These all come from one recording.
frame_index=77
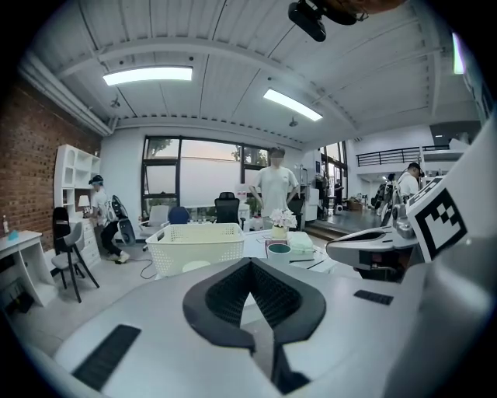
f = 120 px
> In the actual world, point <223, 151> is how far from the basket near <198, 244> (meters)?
Approx. 3.12 m
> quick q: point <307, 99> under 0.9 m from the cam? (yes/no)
No
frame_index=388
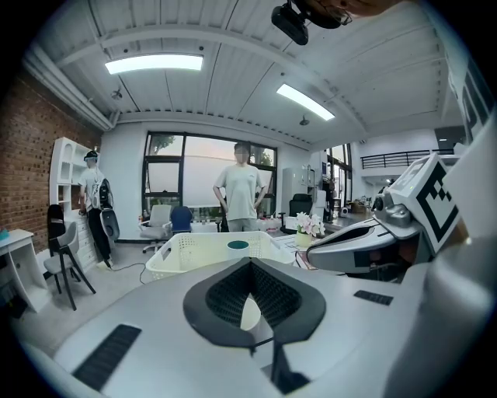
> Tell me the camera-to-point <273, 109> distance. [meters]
Approx. 2.05 m
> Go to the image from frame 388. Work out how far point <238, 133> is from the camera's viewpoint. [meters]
Approx. 2.70 m
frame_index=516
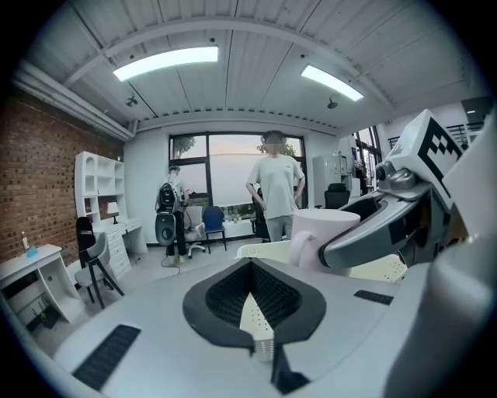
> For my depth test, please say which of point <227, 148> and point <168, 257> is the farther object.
Point <227, 148>
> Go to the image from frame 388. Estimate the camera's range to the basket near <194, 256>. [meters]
Approx. 0.42 m
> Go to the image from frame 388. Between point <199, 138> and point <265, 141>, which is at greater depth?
Point <265, 141>
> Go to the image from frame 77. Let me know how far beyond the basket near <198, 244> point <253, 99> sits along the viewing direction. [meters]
Approx. 1.47 m
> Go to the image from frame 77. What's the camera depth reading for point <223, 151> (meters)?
Approx. 3.05 m
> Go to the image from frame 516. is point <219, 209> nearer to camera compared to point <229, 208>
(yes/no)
Yes
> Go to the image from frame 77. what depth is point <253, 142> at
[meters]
Approx. 3.22 m
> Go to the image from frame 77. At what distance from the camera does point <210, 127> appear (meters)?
Approx. 2.47 m
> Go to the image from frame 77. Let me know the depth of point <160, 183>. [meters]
Approx. 2.48 m
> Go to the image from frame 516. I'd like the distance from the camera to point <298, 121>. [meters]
Approx. 2.54 m
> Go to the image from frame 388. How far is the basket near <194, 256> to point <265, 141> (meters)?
Approx. 3.39 m
